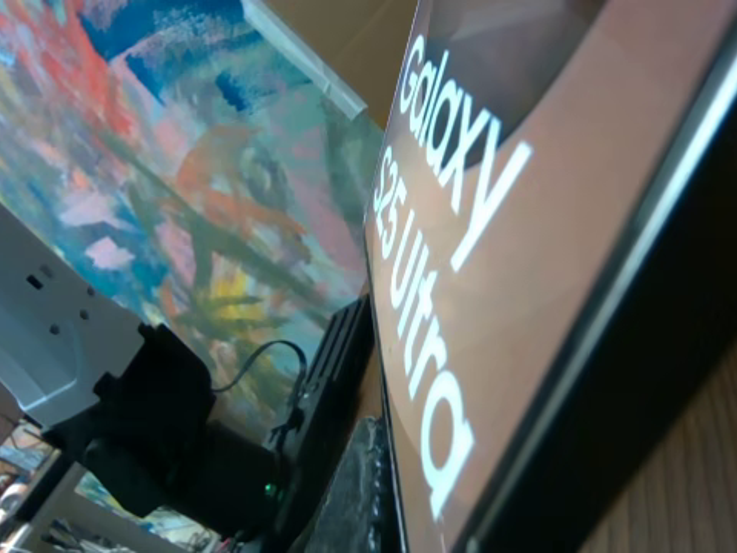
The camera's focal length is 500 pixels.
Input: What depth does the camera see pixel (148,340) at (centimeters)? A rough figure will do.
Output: Its depth is about 32 cm.
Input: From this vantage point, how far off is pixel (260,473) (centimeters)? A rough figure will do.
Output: The depth is 35 cm.
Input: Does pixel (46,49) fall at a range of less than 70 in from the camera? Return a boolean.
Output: true
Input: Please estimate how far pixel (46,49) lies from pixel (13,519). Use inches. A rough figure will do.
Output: I get 42 in.
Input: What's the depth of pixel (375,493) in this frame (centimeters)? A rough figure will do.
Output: About 7 cm from the camera.
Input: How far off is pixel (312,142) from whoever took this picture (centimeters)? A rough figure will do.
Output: About 85 cm from the camera.
